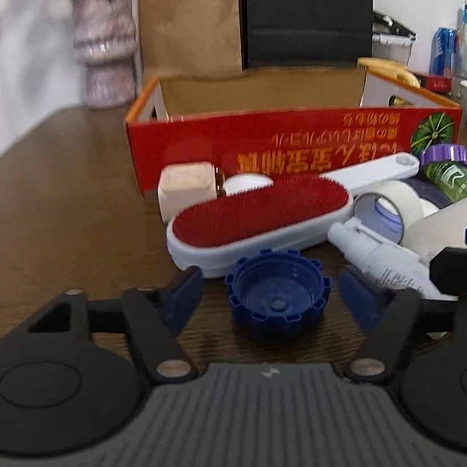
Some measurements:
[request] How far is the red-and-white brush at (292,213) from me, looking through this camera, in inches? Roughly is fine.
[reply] Roughly 8 in from the viewpoint.
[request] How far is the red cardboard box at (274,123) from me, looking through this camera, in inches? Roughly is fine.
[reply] Roughly 10 in from the viewpoint.
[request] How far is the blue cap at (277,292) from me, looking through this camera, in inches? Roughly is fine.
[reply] Roughly 7 in from the viewpoint.
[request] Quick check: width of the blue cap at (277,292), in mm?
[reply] About 50 mm, judging by the image.
